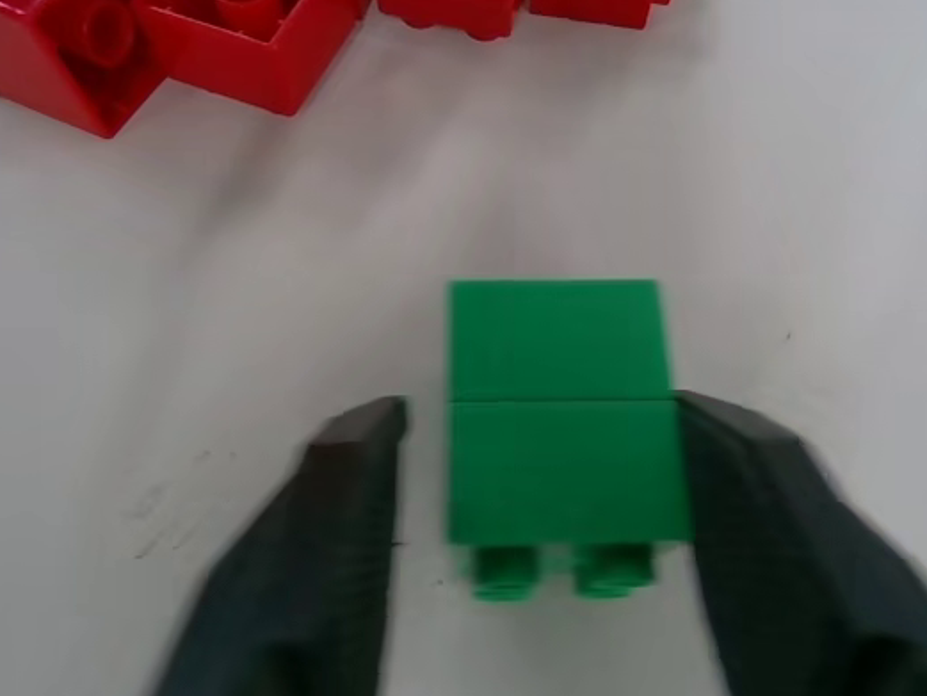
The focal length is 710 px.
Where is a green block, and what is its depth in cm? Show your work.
Position in the image: (552, 340)
Endpoints: (451, 341), (664, 341)
Apparent size = 664 − 451 = 213 px
Actual size ≈ 3.2 cm
Depth = focal length × actual size / apparent size = 710 × 3.2 / 213 = 10.7 cm
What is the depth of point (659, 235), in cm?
14.2
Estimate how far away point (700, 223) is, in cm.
14.4
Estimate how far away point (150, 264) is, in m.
0.14
